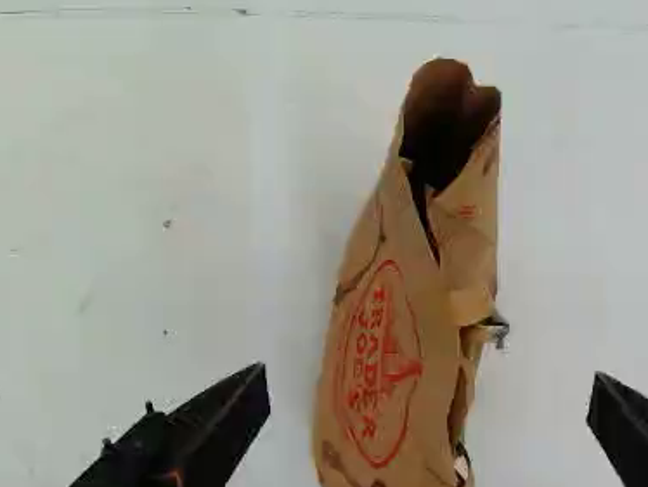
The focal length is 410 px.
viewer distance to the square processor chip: No square processor chip visible.
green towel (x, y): Not visible.
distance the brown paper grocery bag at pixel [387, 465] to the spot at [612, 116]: 544 mm.
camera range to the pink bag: Not found.
